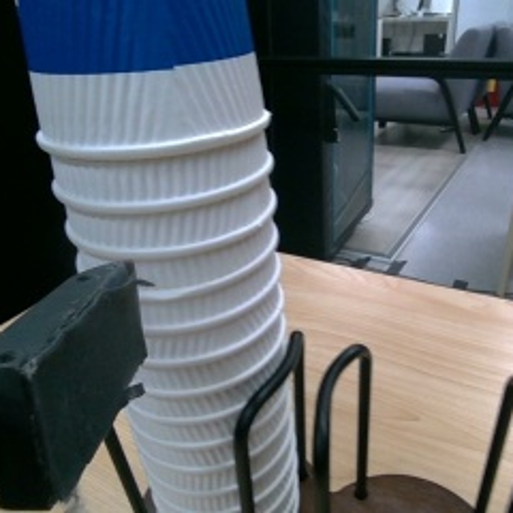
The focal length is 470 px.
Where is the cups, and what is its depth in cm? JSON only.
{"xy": [174, 266], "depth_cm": 15.3}
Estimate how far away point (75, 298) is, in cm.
7.7
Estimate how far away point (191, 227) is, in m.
0.15
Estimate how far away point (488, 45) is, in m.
3.18
